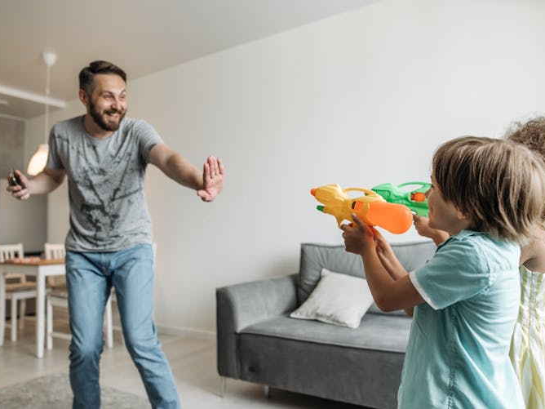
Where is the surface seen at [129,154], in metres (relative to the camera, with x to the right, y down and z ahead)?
(-0.56, -0.19, 1.84)

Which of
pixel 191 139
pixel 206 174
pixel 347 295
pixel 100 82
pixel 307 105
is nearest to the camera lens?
pixel 206 174

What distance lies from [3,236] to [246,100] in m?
3.24

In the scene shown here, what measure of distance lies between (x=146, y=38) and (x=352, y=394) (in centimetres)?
282

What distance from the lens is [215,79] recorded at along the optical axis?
378 centimetres

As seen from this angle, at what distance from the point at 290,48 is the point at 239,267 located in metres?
1.64

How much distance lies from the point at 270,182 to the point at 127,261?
1750 mm

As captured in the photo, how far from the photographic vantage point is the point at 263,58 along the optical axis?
350 cm

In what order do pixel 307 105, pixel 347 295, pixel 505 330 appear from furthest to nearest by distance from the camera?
pixel 307 105
pixel 347 295
pixel 505 330

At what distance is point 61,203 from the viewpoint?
16.9 ft

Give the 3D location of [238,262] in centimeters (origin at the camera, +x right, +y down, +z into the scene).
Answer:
(-26, 44, 356)

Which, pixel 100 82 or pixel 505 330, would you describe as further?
pixel 100 82

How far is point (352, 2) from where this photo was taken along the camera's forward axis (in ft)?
9.81

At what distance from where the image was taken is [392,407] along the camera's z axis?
194 cm

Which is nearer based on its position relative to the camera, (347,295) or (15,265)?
(347,295)

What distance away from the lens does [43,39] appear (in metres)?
3.51

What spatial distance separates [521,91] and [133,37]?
262cm

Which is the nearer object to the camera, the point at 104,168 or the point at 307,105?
the point at 104,168

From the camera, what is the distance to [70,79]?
4358 mm

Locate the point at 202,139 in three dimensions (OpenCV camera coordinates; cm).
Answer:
(-57, -53, 385)

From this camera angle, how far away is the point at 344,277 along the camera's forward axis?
2.67m

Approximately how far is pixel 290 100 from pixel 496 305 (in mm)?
2646

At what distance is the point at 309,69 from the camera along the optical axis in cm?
326
